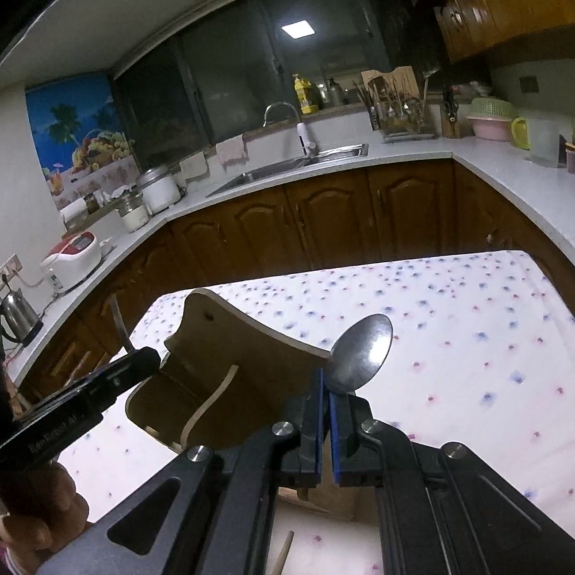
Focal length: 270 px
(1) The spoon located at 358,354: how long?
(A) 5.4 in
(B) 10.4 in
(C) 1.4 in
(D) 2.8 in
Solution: C
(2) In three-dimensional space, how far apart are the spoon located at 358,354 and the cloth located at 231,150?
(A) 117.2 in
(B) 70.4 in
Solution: B
